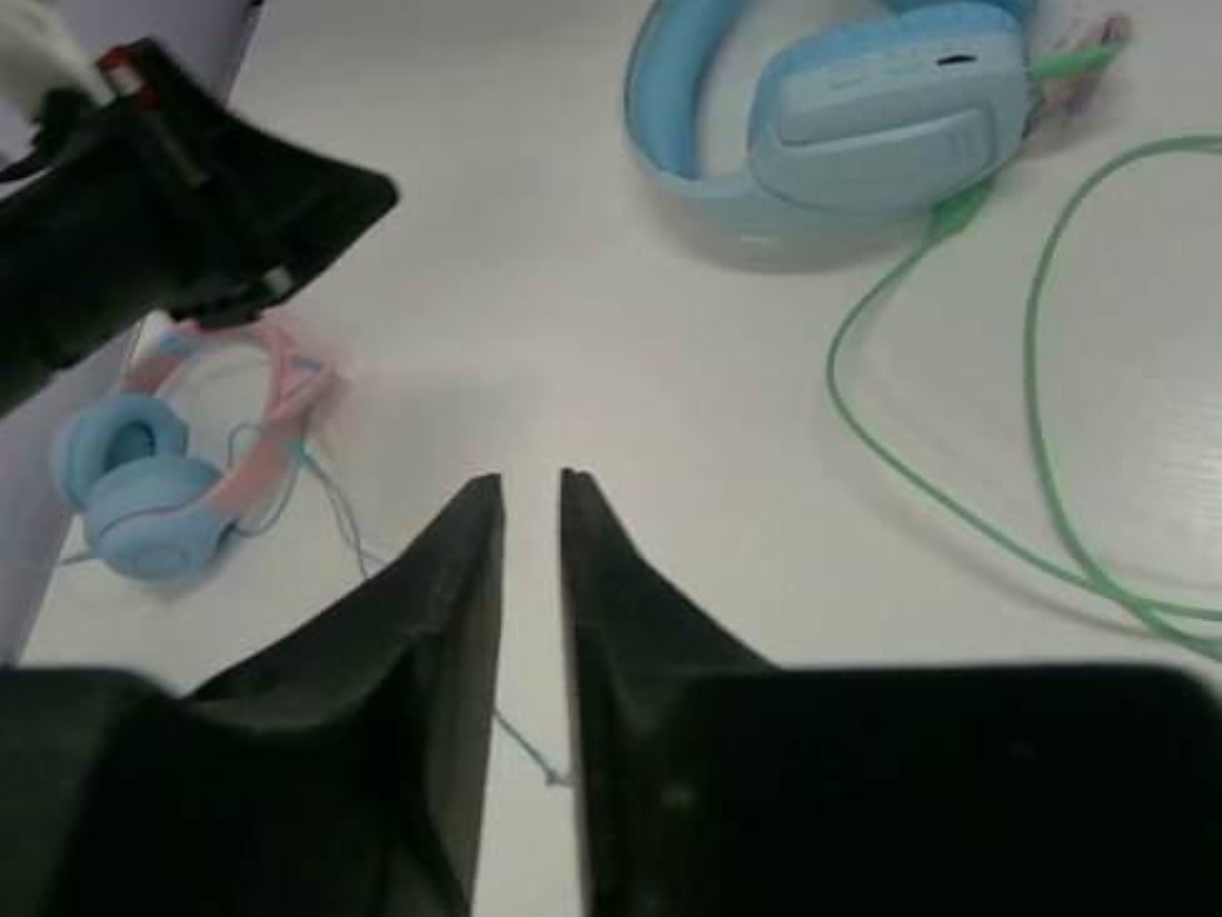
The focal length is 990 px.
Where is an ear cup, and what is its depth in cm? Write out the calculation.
Location: (128, 427)
Endpoints: (54, 478), (170, 409)
Apparent size = √((170 − 54)² + (478 − 409)²) = 135 px
Physical size ≈ 8.6 cm
Depth = focal length × physical size ÷ apparent size = 990 × 8.6 ÷ 135 = 63.1 cm
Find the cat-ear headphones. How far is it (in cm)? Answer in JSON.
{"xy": [156, 507], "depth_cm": 59.2}
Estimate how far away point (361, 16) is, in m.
0.756
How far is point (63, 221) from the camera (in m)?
0.306
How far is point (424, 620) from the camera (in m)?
0.090
